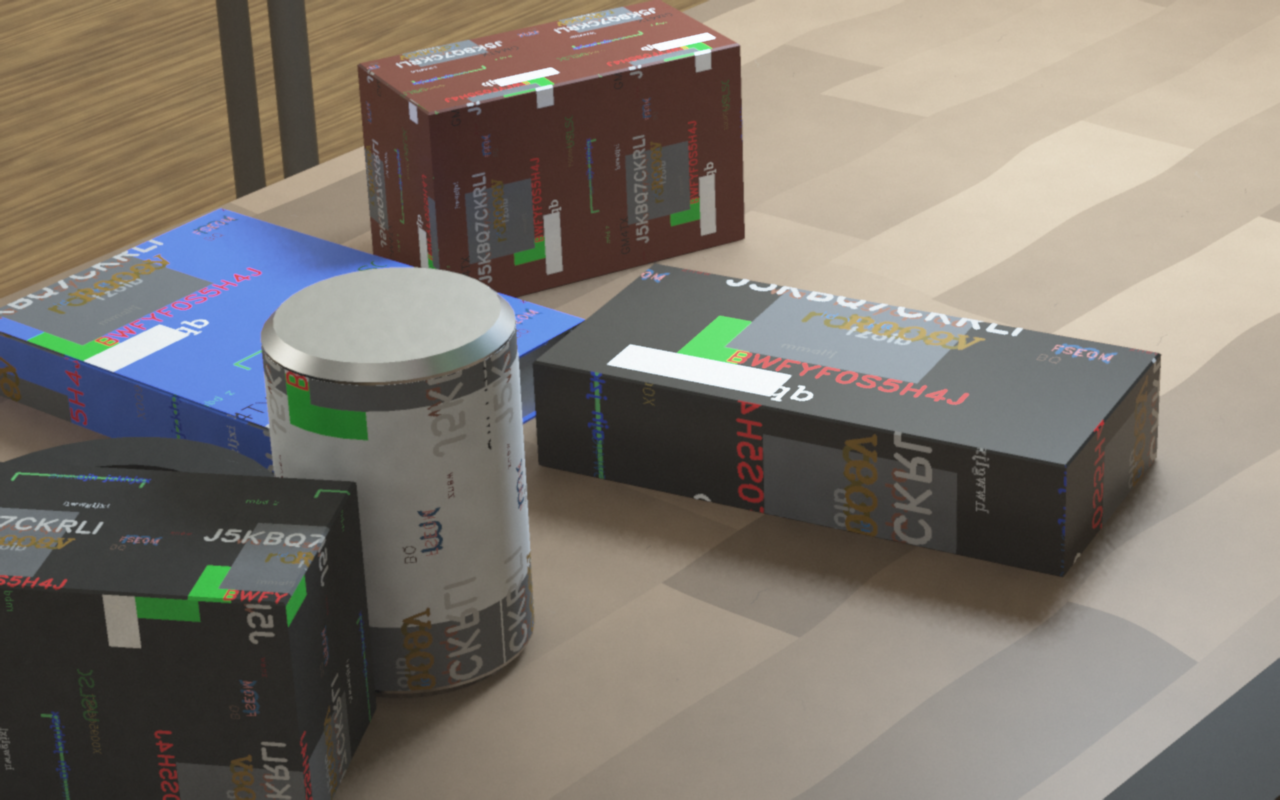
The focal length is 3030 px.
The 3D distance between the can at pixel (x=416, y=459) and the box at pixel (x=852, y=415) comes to 6.6 in.
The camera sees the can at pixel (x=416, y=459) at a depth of 33.8 in.
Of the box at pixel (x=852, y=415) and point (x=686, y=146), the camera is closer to the box at pixel (x=852, y=415).
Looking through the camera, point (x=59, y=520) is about 33.1 in away.
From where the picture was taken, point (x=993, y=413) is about 37.8 in away.
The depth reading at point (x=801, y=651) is 35.9 in.
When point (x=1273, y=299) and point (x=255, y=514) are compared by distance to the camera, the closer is point (x=255, y=514).
